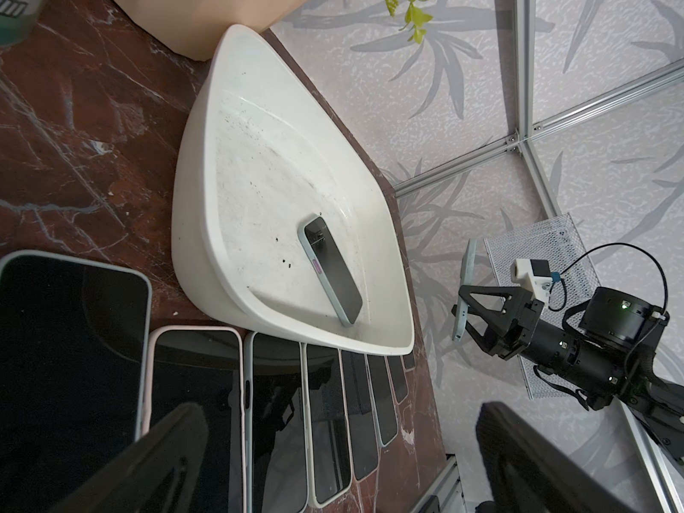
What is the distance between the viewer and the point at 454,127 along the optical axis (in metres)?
0.788

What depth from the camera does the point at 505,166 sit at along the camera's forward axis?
2.758ft

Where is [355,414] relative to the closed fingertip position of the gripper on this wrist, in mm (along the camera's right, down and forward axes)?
(18, 141, 278)

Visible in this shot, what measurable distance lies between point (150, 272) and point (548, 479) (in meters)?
0.240

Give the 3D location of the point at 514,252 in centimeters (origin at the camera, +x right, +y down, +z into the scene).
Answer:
(44.6, -0.9, 74.5)

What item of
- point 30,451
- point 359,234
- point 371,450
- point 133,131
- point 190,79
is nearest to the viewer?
point 30,451

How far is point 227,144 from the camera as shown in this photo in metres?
0.308

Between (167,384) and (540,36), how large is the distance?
2.727ft

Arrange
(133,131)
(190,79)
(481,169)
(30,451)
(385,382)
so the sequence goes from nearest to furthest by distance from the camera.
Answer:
(30,451) → (133,131) → (190,79) → (385,382) → (481,169)

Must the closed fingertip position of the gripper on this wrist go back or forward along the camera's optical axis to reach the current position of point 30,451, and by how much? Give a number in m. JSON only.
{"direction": "forward", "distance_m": 0.039}

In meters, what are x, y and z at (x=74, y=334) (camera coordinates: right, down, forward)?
(-0.150, 0.041, 0.160)

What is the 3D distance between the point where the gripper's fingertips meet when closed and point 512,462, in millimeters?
50

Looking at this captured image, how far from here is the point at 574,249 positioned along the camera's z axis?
670mm

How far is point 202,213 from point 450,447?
2.700 feet

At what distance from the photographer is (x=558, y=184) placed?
763 millimetres

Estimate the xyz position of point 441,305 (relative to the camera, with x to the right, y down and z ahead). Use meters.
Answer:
(0.287, 0.133, 0.832)

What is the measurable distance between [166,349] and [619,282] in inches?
34.60

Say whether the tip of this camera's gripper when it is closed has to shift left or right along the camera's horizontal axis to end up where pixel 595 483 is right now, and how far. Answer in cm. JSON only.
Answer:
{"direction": "right", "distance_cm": 5.4}

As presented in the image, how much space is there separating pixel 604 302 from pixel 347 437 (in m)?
0.366

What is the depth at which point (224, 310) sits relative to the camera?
194 mm

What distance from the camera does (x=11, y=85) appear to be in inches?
6.67

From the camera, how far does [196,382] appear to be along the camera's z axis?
20.8 cm

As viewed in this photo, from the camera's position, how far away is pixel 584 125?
77.0 centimetres

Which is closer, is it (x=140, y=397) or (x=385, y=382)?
(x=140, y=397)

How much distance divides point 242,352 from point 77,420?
0.114 metres

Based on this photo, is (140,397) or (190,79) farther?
(190,79)

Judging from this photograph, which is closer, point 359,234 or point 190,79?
point 190,79
